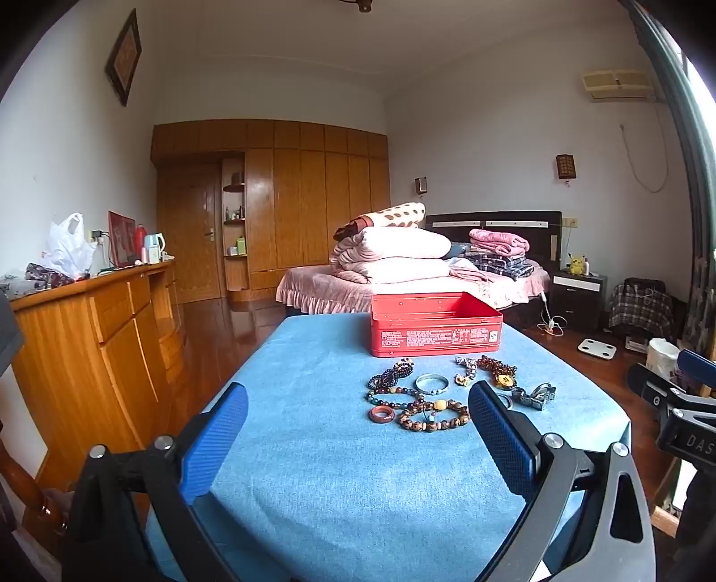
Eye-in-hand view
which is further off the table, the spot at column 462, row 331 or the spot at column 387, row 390 the spot at column 462, row 331
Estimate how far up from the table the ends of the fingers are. about 0.146 metres
